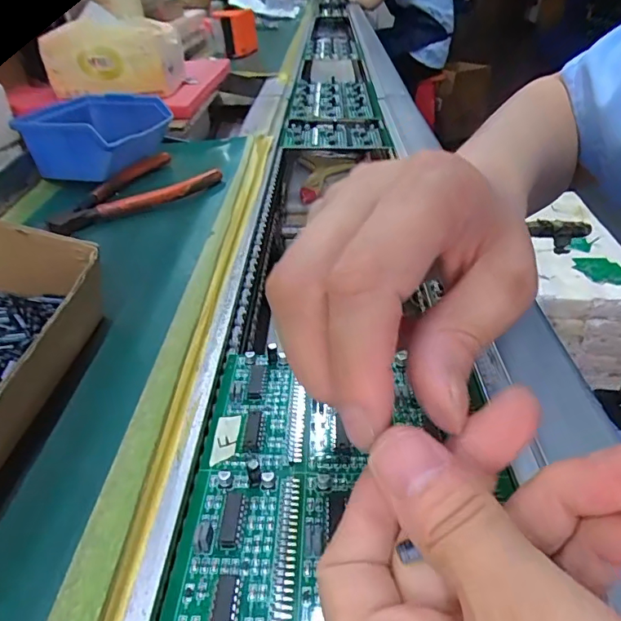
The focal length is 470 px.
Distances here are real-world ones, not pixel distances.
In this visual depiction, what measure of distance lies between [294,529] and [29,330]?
6.41 inches

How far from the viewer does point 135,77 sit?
53.2cm

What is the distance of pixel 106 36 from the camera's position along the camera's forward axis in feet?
1.656

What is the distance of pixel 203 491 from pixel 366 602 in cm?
9.1

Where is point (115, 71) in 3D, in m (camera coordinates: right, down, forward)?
(-0.214, -0.262, 0.523)

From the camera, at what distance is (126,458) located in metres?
0.177

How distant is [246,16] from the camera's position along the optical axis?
102.7 cm

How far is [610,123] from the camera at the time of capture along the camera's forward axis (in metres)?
0.258

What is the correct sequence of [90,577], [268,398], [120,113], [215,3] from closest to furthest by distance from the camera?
[90,577], [268,398], [120,113], [215,3]

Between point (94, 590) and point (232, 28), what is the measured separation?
3.530 feet

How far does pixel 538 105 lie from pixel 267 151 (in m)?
0.257

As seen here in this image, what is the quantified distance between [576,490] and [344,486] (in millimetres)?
93

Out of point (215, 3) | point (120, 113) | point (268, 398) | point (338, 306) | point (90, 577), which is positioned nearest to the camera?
point (338, 306)

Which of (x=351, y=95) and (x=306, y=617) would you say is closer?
(x=306, y=617)

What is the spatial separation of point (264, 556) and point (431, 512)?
3.19 inches

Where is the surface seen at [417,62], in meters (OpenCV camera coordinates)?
(0.485, -1.123, 2.138)

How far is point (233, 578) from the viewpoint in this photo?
15.4 centimetres

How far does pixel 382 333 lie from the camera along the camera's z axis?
11.3 cm

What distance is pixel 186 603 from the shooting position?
0.149 meters

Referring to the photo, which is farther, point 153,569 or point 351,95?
point 351,95

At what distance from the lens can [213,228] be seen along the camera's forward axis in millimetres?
329

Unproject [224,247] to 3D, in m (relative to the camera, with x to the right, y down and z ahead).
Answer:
(-0.057, -0.042, 0.312)

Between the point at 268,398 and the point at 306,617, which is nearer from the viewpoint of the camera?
the point at 306,617
